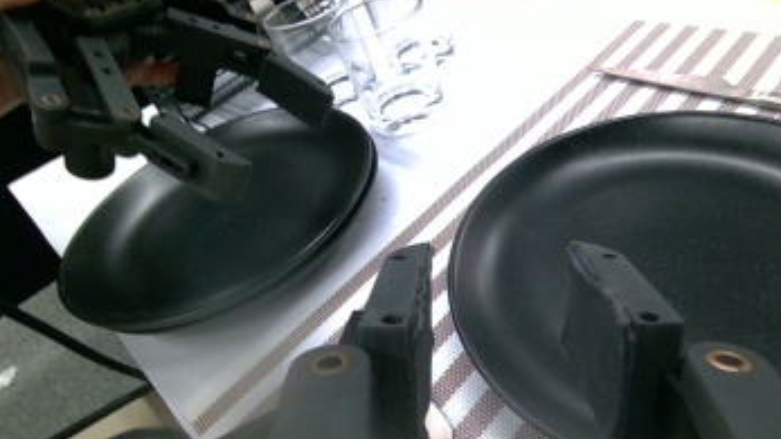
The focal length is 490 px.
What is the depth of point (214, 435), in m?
0.239
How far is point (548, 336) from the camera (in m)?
0.222
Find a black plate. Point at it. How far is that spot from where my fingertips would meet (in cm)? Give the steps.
Where the fingertips would meet: pixel (497, 281), depth ≈ 11.2 cm
Black plate: pixel (172, 255), depth ≈ 32.1 cm
Forward = object depth - fingertip depth = 32.1 - 11.2 = 20.9 cm
Right of the fingertips ≈ -19.8 cm
Down from the fingertips ≈ -0.5 cm
Straight-line distance = √(forward² + right² + down²) = √(20.9² + (-19.8)² + (-0.5)²) = 28.8 cm
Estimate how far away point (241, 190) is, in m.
0.200
